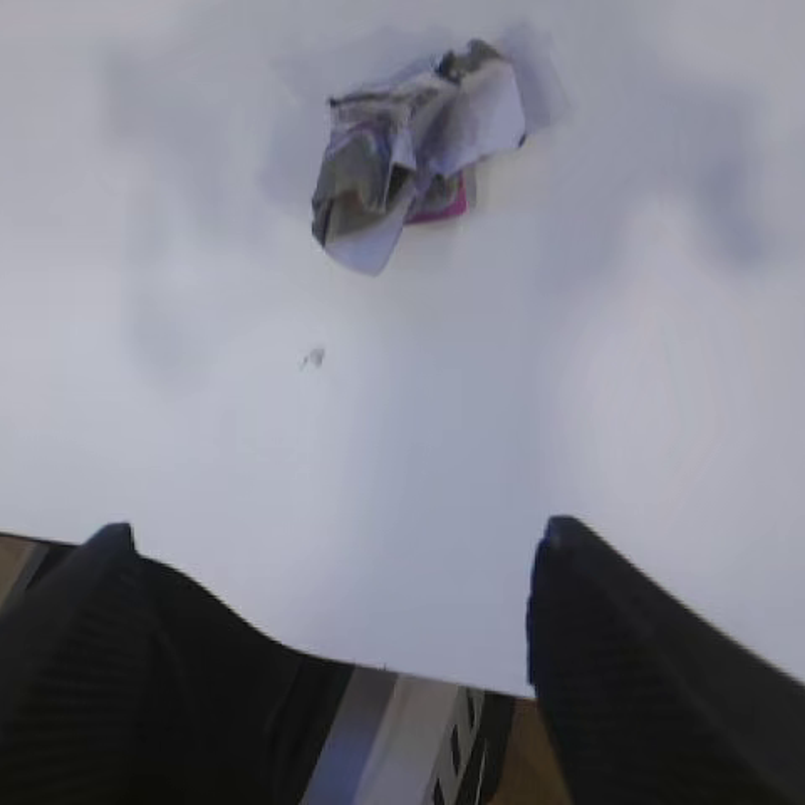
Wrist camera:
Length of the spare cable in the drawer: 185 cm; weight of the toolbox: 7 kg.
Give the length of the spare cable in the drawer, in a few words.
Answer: 185 cm
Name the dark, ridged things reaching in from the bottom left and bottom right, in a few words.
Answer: Gripper fingers
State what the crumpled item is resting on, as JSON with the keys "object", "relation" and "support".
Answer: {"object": "crumpled item", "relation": "on", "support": "white surface"}
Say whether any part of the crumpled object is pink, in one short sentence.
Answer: Yes, it has a pink part near its lower edge.
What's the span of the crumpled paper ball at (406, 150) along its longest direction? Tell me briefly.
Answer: 5.8 cm or so.
